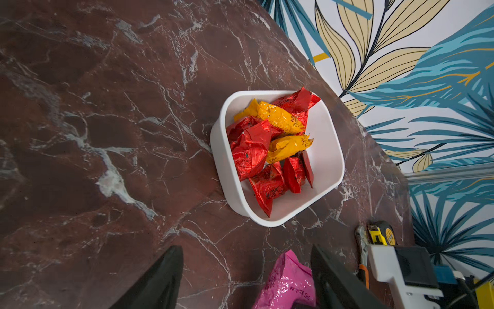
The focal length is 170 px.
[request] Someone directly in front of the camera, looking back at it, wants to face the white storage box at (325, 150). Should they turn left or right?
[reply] left
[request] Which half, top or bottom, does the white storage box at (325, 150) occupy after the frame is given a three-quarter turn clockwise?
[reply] top
